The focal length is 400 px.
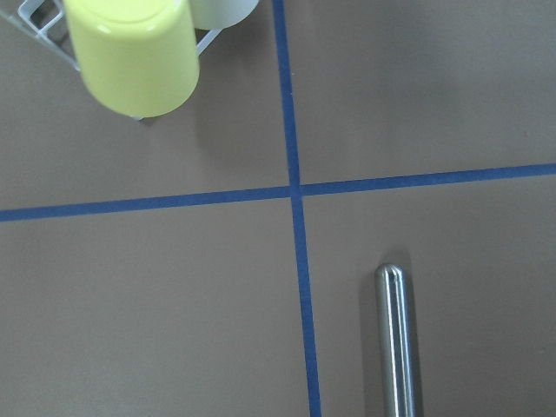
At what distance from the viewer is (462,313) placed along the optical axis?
1.152 feet

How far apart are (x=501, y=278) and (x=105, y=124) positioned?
0.366m

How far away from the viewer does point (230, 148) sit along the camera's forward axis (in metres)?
0.345

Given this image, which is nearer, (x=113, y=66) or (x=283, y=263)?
(x=113, y=66)

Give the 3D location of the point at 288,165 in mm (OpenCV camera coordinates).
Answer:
(9, -39, 347)

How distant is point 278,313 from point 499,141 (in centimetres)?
24.2

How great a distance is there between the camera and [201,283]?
347 mm

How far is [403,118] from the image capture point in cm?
34.7

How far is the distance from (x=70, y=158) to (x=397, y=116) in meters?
0.281

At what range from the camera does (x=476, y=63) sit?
347 millimetres

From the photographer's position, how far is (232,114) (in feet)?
1.132

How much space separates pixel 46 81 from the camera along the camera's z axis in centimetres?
34.2

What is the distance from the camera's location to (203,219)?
13.63 inches

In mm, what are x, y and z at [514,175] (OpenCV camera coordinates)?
(205, -31, 350)

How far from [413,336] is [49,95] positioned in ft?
1.227

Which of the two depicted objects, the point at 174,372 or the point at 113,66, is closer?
the point at 113,66

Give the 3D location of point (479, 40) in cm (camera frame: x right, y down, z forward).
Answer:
(17.4, -14.7, 34.7)

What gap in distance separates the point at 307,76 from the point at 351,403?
0.934 feet

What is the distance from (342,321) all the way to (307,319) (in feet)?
0.099

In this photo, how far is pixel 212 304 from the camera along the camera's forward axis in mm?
348
